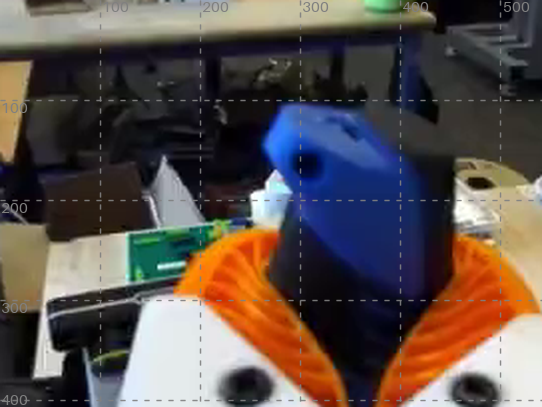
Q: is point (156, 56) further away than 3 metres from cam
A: No
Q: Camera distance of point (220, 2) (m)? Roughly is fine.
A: In camera coordinates, point (220, 2) has a depth of 2.1 metres.
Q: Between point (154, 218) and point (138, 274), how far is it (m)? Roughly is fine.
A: The distance of point (138, 274) from point (154, 218) is about 0.4 metres.
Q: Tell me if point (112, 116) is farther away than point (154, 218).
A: Yes
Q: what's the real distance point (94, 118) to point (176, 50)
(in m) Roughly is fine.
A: Point (94, 118) and point (176, 50) sit about 1.2 metres from each other.
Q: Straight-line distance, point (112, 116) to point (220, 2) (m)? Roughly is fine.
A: Straight-line distance, point (112, 116) to point (220, 2): 1.0 metres.
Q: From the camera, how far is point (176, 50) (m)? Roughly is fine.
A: The range from the camera to point (176, 50) is 1.8 metres.
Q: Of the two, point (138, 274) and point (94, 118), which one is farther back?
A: Of point (138, 274) and point (94, 118), the one farther from the camera is point (94, 118).
